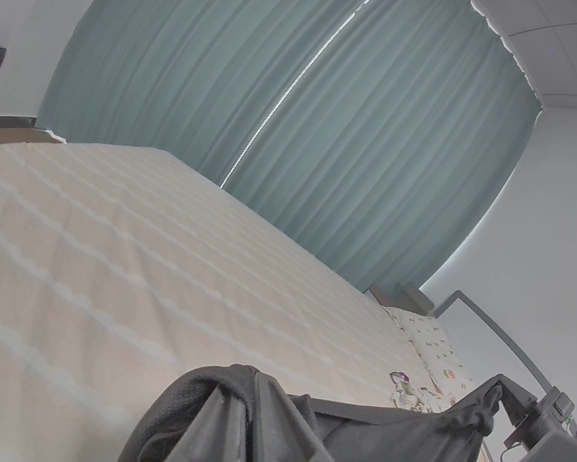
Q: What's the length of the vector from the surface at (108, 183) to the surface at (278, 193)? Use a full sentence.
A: The surface at (278, 193) lies at a distance from the surface at (108, 183) of about 1075 millimeters.
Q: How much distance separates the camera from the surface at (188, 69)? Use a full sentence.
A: The surface at (188, 69) lies at roughly 1121 millimeters from the camera.
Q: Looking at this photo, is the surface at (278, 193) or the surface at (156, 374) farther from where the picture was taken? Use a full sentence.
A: Comparing the surface at (156, 374) and the surface at (278, 193), the more distant object is the surface at (278, 193).
